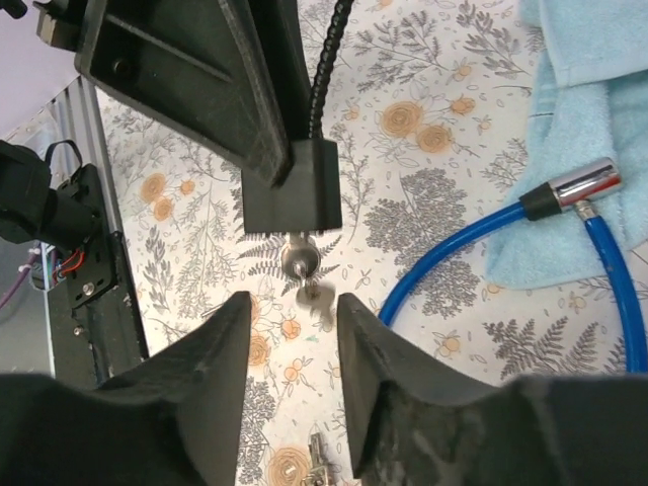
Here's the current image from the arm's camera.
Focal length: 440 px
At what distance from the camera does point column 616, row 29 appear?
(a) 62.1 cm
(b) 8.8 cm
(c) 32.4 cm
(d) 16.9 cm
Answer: c
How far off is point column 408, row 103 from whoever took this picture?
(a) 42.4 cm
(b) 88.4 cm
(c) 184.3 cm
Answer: a
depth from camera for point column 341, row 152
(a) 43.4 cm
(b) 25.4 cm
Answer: a
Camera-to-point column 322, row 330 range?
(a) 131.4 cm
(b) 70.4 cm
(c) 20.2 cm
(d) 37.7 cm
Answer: d
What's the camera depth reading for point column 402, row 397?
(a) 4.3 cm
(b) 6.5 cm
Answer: b
